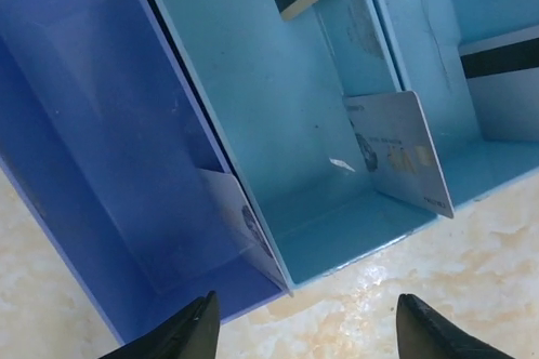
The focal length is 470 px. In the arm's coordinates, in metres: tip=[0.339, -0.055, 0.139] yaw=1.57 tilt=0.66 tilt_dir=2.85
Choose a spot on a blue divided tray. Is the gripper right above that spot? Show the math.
Blue divided tray: at (89, 148)
Going straight down, the gripper lands at: (284, 269)
Gap right in the image ≈ -0.085 m
Gap up in the image ≈ 0.047 m
Image right, in the arm's axes = (cos(yaw), sin(yaw)) = (cos(1.57), sin(1.57)) = (0.001, 1.000)
Image up, in the arm's axes = (-sin(yaw), cos(yaw)) = (-1.000, 0.001)
Move = gap right × image right + gap up × image up = -0.085 × (0.001, 1.000) + 0.047 × (-1.000, 0.001) = (-0.047, -0.085) m
New position = tip + move = (0.339, -0.055) + (-0.047, -0.085) = (0.292, -0.140) m
Distance to move = √((-0.047)² + (-0.085)²) = 0.097 m
Lined up (within 0.02 m)? 0.097 ≥ 0.02, so no
